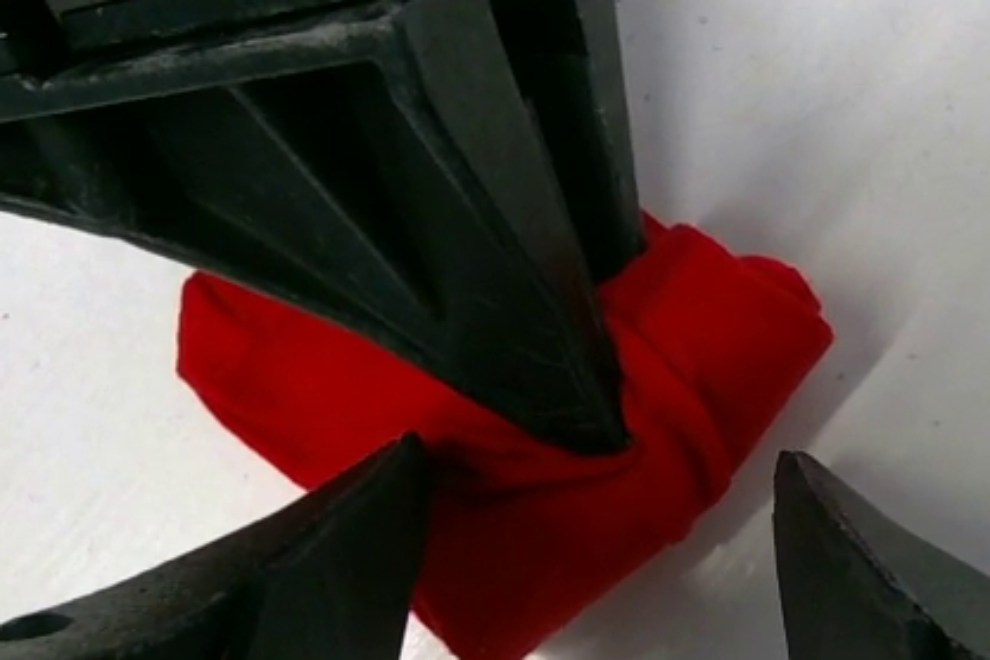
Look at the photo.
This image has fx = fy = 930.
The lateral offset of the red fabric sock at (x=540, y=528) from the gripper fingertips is 0.9 cm left.
